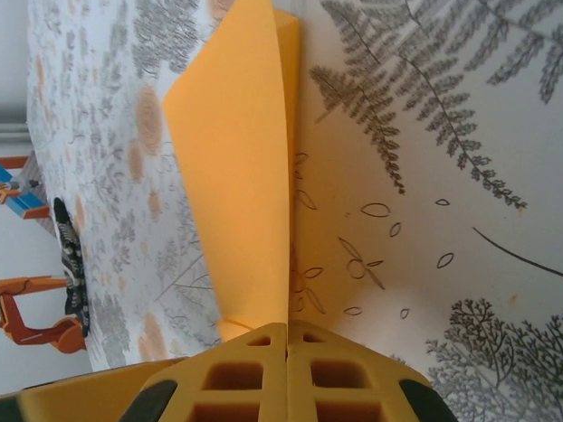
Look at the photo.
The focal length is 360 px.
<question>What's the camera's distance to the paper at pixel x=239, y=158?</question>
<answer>Approximately 14.2 centimeters</answer>
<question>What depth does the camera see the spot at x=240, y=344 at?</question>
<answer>Approximately 7.8 centimeters</answer>
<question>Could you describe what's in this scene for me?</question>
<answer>A yellow-orange folded sheet stands on a pale surface printed with dark ferns and leaves, right in front of the gripper's yellowish jaws. Orange objects and a dark patterned item sit off to the left side.</answer>
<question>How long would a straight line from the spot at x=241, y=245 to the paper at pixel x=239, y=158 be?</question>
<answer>Approximately 3.8 centimeters</answer>
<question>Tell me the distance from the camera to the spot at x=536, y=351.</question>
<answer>Approximately 7.7 centimeters</answer>
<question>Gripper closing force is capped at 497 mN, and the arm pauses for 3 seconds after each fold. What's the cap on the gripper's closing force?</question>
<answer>497 mN</answer>
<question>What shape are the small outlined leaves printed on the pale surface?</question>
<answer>Pointed ovals</answer>
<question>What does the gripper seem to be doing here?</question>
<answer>It seems to be handling or folding a yellow-orange sheet.</answer>
